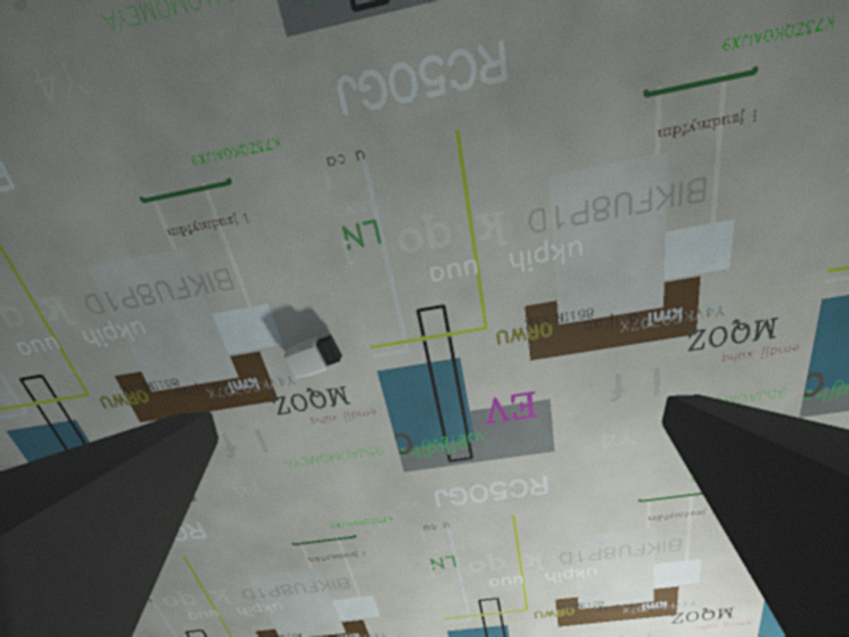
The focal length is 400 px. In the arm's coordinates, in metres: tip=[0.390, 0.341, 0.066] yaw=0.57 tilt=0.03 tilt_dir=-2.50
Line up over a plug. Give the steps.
Plug: at (312, 356)
Spot straight below the gripper: (435, 276)
Error right in the picture ≈ -0.063 m
Error up in the picture ≈ -0.037 m
Picture right, in the arm's axes = (cos(yaw), sin(yaw)) = (cos(0.57), sin(0.57)) = (0.842, 0.540)
Picture up, in the arm's axes = (-sin(yaw), cos(yaw)) = (-0.540, 0.842)
Move = error right × picture right + error up × picture up = -0.063 × (0.842, 0.540) + (-0.037) × (-0.540, 0.842) = (-0.033, -0.065) m
Target = tip + move = (0.390, 0.341) + (-0.033, -0.065) = (0.357, 0.276) m
Length of the move = √((-0.033)² + (-0.065)²) = 0.073 m
Lined up before moving (within 0.02 m)? 0.073 ≥ 0.02, so no
